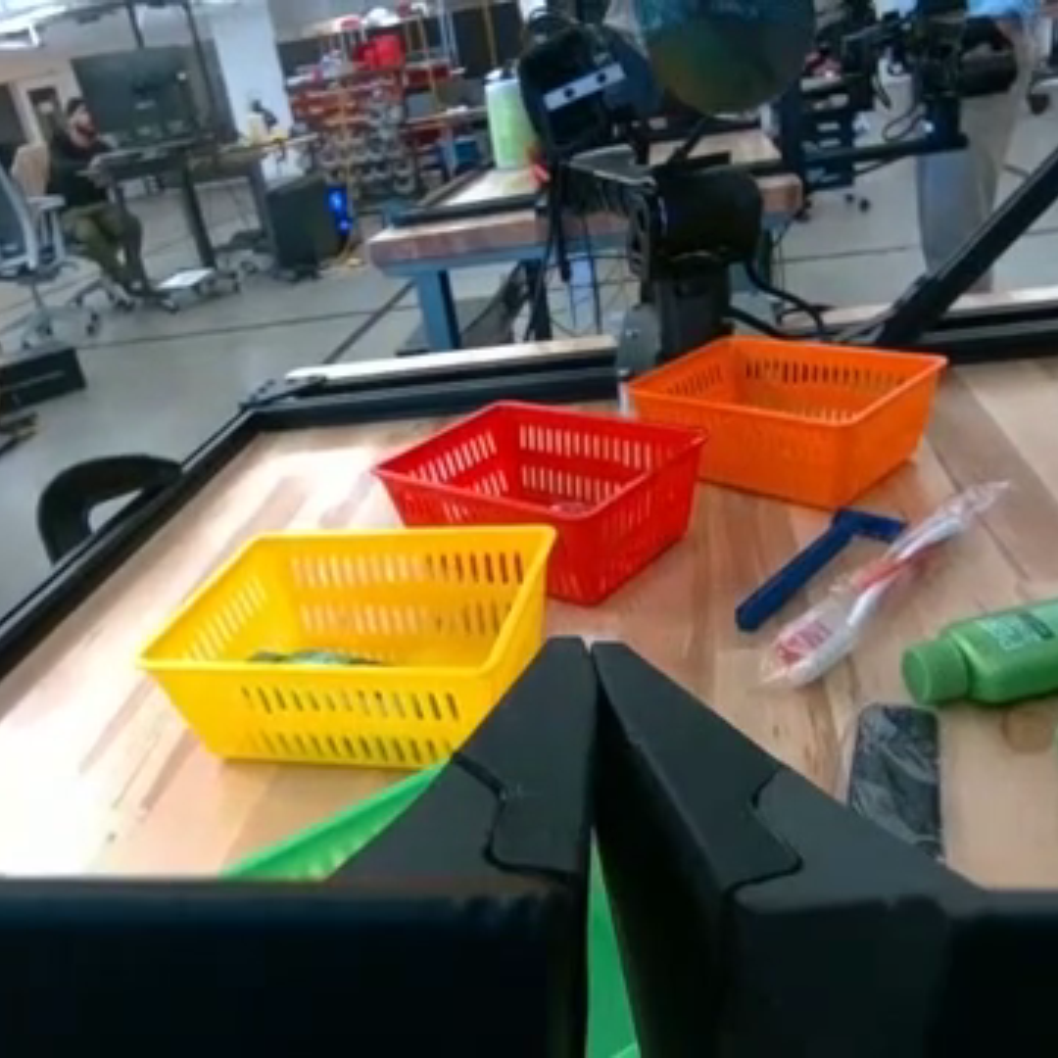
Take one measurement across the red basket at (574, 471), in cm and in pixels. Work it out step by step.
Physical size ≈ 16.8 cm
Opposite edges: (376, 473), (686, 525)
Apparent size = √((686 - 376)² + (525 - 473)²) = 314 px
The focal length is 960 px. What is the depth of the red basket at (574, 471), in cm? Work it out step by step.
Depth = focal length × physical size / apparent size = 960 × 16.8 / 314 = 51.4 cm
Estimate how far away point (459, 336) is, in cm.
182.6
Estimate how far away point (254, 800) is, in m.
0.373
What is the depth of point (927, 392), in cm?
52.8
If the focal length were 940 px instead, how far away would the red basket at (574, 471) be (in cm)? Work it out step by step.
Depth = focal length × physical size / apparent size = 940 × 16.8 / 314 = 50.3 cm
